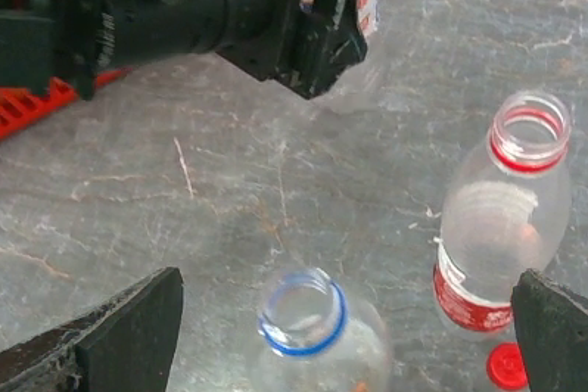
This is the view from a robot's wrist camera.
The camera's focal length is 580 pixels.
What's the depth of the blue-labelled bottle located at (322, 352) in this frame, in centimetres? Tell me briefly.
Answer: I'd estimate 23 cm.
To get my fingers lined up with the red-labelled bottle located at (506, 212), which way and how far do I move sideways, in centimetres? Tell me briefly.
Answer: 7 cm right to line up with the red-labelled bottle located at (506, 212).
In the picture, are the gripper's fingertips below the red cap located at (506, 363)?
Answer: No.
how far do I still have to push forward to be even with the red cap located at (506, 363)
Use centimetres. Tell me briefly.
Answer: About 9 cm, forward only.
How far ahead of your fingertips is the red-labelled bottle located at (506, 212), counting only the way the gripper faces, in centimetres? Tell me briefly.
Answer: Close to 8 cm.
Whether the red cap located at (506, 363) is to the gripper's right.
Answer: yes
